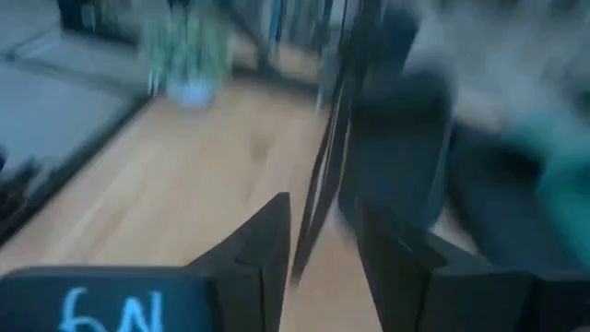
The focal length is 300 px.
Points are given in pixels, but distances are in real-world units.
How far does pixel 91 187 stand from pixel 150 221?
3.90 inches

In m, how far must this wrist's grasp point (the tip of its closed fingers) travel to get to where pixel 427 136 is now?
0.188

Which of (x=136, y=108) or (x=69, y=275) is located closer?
(x=69, y=275)

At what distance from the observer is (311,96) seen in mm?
645

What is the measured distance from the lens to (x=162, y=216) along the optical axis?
0.386 metres

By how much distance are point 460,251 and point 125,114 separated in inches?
22.02

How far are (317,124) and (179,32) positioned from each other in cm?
29.4

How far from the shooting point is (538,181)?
0.288 m

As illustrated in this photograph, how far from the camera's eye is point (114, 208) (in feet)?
1.247

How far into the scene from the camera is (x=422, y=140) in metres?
0.258

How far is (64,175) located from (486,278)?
1.589 ft

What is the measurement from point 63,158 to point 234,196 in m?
0.245

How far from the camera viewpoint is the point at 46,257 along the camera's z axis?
1.057 feet

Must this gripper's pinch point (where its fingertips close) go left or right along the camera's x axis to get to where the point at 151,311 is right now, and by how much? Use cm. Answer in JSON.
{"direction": "left", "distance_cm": 2.8}

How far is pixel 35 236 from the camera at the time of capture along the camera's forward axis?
33.6cm

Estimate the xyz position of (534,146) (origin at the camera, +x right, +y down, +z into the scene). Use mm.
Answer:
(233, -19, 288)

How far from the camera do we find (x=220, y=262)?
6.1 cm

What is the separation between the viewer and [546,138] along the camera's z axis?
0.291 meters

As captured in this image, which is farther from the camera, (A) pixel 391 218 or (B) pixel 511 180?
(B) pixel 511 180

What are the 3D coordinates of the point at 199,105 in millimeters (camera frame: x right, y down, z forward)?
(-181, -115, 568)

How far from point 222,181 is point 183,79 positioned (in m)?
0.185

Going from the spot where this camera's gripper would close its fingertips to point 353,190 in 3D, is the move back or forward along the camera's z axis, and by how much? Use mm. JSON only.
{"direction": "forward", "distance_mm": 128}

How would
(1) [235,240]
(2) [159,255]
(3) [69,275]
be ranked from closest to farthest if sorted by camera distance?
(3) [69,275] → (1) [235,240] → (2) [159,255]

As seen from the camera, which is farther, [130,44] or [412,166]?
[130,44]

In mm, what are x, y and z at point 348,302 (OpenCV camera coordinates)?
(62, 160, 350)

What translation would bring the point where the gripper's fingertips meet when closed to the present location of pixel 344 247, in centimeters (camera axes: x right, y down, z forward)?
(5.6, 9.1, 29.6)

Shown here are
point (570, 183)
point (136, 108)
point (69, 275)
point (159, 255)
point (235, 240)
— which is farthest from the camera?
point (136, 108)
